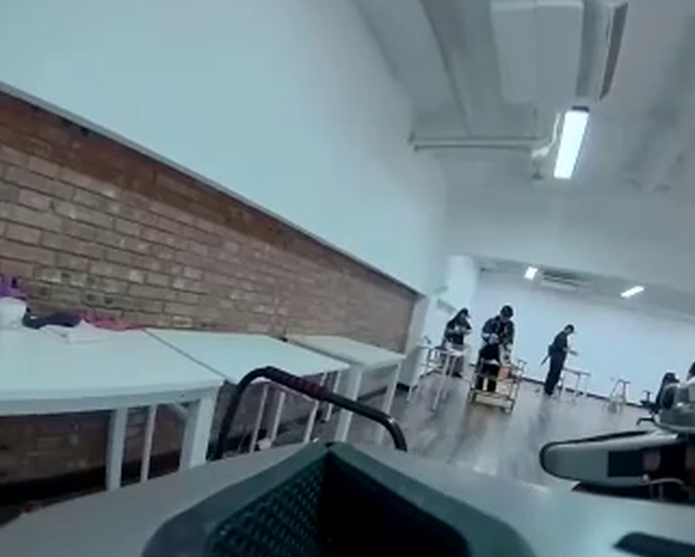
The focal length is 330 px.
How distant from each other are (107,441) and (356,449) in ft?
5.07

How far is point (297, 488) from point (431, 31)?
107.69 inches

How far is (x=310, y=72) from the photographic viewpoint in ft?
5.46

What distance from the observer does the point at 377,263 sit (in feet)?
9.17

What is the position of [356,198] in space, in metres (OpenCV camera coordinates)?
(0.066, -0.578, 2.318)

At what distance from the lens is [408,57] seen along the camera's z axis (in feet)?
7.75

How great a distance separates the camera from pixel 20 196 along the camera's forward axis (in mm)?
732

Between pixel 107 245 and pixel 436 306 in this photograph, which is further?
pixel 436 306

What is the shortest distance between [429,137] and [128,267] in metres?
2.93

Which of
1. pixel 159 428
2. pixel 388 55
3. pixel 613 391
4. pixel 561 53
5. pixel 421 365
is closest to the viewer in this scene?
pixel 159 428

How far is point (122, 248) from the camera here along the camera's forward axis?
108.0 centimetres

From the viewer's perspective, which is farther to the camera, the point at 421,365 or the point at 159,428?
the point at 421,365

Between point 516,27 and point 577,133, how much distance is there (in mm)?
1261

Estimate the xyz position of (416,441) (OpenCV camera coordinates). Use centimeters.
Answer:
(61.0, 138.9, 260.5)

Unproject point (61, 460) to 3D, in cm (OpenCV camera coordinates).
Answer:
(-111.2, 71.7, 90.0)

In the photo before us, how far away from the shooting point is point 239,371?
3.305 feet

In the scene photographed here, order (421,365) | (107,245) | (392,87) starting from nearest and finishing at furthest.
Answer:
(107,245) → (392,87) → (421,365)

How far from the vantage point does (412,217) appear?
337.1 cm

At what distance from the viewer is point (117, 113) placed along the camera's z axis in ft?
2.82

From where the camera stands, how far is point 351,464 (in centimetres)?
9.0

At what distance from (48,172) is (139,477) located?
137.9cm

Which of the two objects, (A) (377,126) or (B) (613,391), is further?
(B) (613,391)

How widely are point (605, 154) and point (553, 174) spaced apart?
96.4 centimetres
